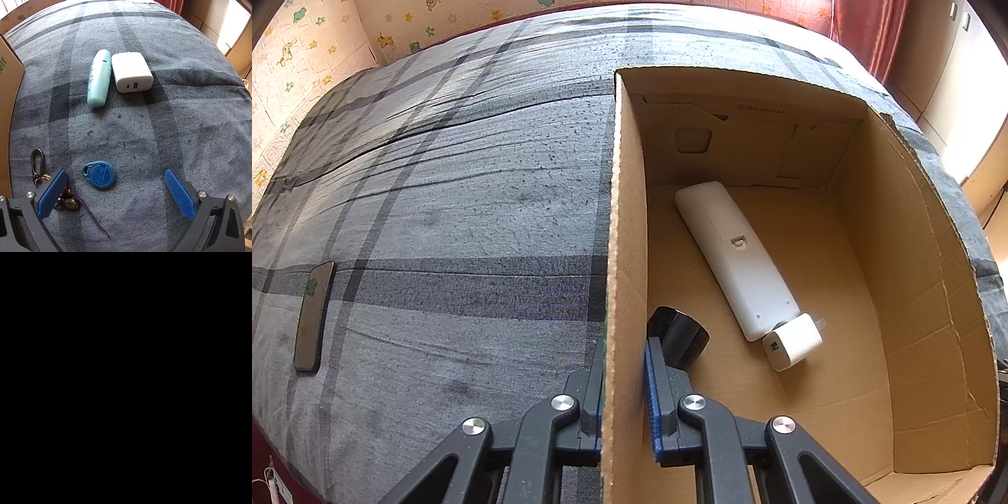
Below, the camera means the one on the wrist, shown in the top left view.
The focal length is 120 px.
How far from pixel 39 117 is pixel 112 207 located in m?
0.135

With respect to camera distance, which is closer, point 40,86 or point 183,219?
point 183,219

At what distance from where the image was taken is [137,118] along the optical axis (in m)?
0.125

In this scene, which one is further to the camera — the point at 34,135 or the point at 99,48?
the point at 99,48

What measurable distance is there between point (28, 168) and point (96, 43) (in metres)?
0.217

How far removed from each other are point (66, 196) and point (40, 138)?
0.073 metres

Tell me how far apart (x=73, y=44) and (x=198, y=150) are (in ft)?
0.841

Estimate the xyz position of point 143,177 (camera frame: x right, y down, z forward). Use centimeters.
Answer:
(1.7, 4.9, 10.6)

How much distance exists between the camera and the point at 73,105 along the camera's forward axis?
130mm

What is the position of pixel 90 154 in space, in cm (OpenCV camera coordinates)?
(-3.5, 2.8, 11.2)

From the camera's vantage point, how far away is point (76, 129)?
0.390 ft

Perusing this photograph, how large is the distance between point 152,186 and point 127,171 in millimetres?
29

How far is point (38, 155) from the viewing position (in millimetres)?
108

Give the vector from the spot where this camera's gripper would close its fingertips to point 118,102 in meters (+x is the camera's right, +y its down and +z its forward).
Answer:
(0.001, -0.072, 0.005)

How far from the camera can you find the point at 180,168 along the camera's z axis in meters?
0.108

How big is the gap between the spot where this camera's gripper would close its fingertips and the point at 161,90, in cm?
10.3

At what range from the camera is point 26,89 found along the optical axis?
0.445 ft

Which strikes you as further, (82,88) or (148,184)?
(82,88)

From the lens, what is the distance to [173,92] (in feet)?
0.452

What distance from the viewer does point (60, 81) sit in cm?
14.0

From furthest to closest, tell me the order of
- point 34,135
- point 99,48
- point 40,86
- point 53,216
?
1. point 99,48
2. point 40,86
3. point 34,135
4. point 53,216

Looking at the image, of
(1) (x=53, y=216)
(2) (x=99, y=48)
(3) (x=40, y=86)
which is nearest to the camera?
(1) (x=53, y=216)

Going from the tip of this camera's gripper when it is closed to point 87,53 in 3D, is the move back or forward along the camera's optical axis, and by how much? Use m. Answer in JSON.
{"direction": "forward", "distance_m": 0.036}

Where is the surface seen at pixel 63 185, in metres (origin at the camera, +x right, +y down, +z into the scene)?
(-0.057, 0.054, 0.089)

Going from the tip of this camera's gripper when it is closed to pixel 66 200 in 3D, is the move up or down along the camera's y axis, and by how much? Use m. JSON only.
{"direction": "down", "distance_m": 0.029}

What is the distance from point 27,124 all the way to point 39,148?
43 millimetres

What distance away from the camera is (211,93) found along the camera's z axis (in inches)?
5.50
